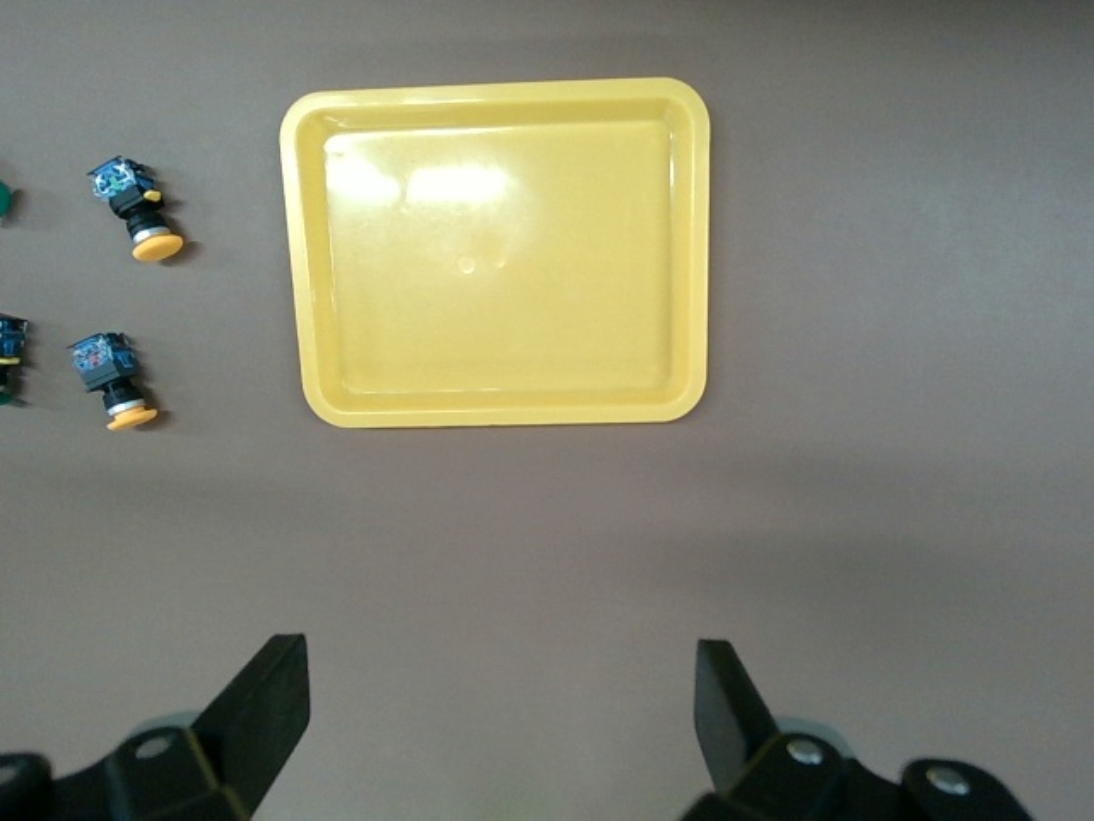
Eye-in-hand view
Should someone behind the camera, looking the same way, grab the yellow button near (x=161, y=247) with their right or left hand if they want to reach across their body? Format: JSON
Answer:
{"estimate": "right"}
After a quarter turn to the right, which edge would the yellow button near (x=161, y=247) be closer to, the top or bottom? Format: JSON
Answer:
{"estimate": "top"}
